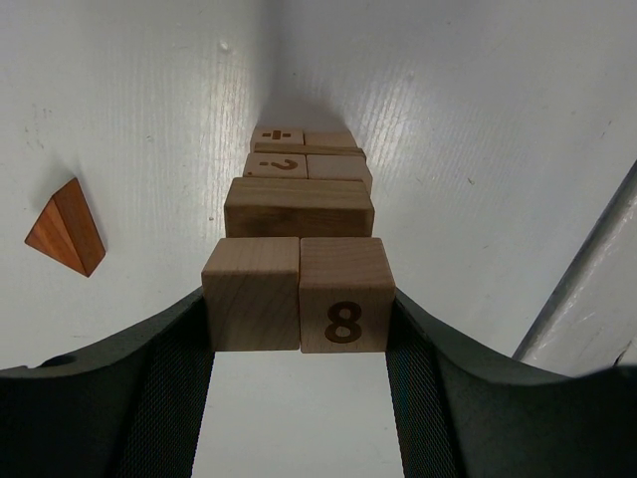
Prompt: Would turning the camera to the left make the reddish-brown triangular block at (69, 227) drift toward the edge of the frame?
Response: No.

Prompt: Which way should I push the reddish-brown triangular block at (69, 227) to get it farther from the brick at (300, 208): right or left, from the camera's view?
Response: Left.

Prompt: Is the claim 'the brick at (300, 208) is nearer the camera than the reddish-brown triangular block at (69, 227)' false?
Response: No.

